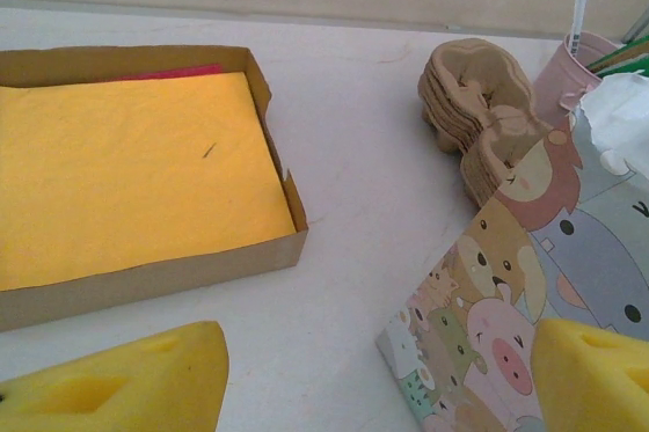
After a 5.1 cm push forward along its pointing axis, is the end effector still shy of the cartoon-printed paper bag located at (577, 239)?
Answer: yep
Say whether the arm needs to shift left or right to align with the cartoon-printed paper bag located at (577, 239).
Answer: right
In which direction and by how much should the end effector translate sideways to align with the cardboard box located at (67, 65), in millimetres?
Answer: 258 to the left
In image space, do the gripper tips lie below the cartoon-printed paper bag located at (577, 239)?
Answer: yep
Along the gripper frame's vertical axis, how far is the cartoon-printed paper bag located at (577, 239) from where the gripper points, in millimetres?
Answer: 23 down
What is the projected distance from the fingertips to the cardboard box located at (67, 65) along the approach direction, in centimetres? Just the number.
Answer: 30.8
